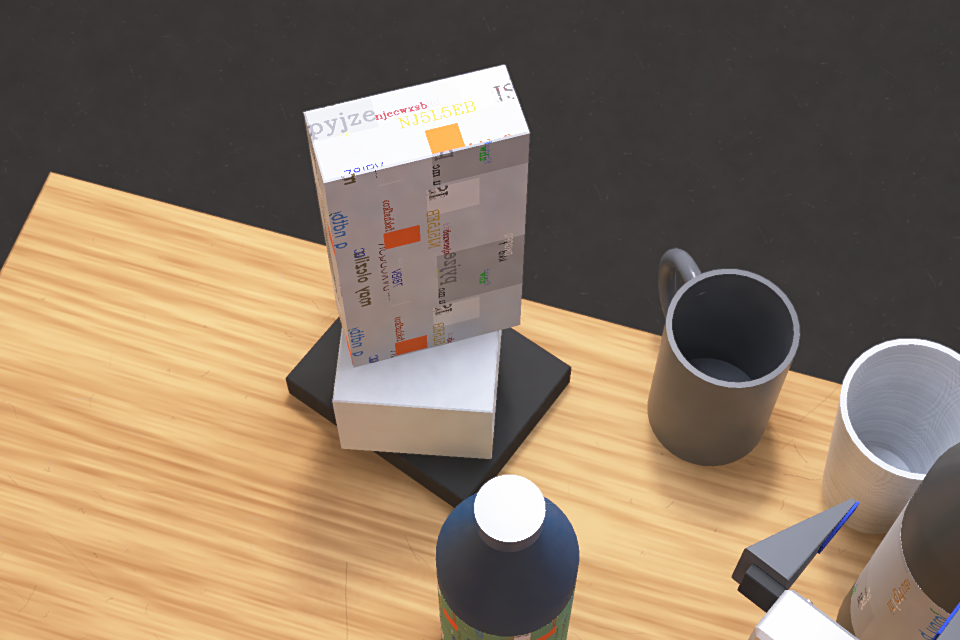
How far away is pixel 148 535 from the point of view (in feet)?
2.894

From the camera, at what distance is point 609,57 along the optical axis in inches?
85.89

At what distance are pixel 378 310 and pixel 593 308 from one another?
1.237 m

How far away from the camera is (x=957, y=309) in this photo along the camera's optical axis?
200.8 cm

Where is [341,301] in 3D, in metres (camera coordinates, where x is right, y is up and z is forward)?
(-0.067, 0.009, 0.781)

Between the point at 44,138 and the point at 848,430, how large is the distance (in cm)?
155.5

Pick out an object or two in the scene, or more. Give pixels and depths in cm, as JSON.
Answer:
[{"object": "cup", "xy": [894, 425], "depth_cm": 87.9}, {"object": "box", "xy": [423, 212], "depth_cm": 71.7}]

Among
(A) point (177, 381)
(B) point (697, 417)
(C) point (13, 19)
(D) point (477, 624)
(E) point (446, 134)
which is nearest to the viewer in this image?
(E) point (446, 134)

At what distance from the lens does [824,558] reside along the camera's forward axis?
876 millimetres

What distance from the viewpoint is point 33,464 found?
901mm

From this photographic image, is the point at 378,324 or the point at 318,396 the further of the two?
the point at 318,396

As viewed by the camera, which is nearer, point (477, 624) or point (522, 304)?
point (477, 624)

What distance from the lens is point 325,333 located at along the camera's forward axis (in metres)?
0.914

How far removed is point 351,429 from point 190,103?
54.07 inches

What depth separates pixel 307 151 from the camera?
6.933ft

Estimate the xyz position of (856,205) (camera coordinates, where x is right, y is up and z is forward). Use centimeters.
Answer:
(48.2, 14.7, 207.6)

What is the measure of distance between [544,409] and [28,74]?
4.807 ft

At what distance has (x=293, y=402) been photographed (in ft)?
3.012
